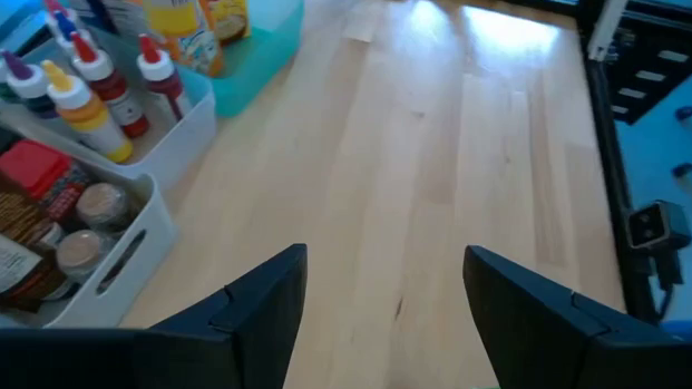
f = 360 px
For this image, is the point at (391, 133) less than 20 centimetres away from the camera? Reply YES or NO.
NO
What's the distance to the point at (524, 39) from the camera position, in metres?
0.580 metres
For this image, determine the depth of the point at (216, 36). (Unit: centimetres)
44.3 centimetres
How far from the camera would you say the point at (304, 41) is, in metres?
0.523 metres
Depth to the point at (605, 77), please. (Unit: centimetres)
54.6 centimetres
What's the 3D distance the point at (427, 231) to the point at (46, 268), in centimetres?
34.3 centimetres
